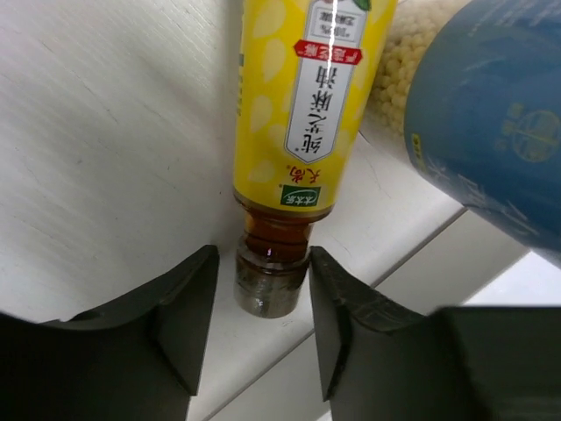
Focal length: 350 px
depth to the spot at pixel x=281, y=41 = 8.5 cm
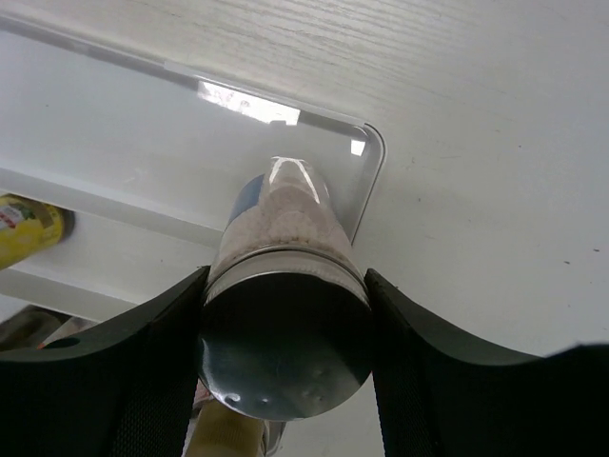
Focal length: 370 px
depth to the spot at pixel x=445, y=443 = 6.9 cm
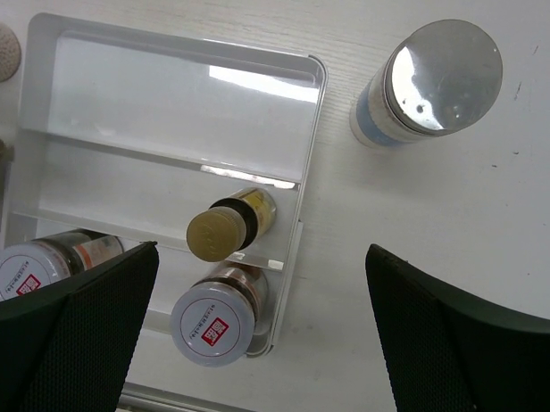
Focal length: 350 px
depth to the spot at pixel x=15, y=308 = 7.9 cm
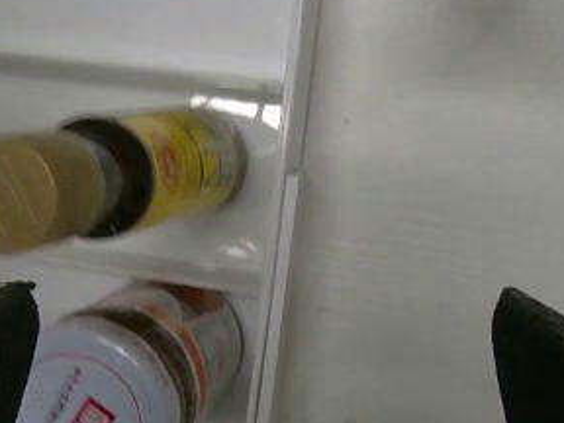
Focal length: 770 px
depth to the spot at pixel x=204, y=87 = 32.0 cm
